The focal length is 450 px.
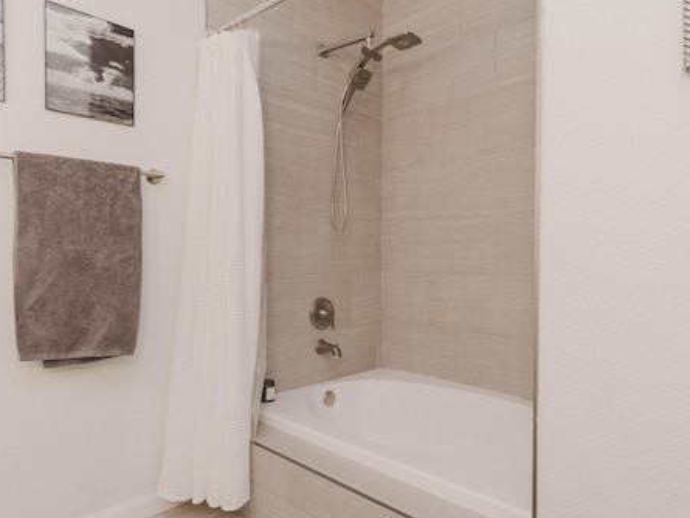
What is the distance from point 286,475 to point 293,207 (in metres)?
1.12

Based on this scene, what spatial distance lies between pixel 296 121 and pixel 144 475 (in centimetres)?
156

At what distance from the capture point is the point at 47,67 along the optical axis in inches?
58.7

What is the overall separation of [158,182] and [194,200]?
138 mm

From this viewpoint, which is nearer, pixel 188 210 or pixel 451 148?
pixel 188 210

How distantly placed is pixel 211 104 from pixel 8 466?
4.38ft

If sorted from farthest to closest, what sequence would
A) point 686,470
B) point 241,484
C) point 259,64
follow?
1. point 259,64
2. point 241,484
3. point 686,470

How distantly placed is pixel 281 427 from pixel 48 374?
0.77m

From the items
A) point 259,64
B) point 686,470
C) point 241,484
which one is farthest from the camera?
point 259,64

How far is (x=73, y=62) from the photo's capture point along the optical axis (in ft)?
5.04

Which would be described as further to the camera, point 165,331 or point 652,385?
point 165,331

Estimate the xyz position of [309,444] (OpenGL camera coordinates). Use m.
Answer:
(-0.12, -0.64, -1.56)

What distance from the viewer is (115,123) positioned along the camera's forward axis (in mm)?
1629

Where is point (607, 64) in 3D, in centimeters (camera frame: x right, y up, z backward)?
(45, 33, -75)

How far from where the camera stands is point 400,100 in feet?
7.65

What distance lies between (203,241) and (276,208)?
1.40 feet

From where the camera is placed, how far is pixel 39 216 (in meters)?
1.42

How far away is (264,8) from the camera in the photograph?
169cm

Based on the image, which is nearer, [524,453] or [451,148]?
[524,453]

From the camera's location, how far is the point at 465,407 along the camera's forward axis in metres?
1.92

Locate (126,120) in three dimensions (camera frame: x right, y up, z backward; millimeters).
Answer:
(-750, 480, -1648)

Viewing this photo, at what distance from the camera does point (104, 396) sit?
1625 mm

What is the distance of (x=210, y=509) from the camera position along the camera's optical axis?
1.75 metres
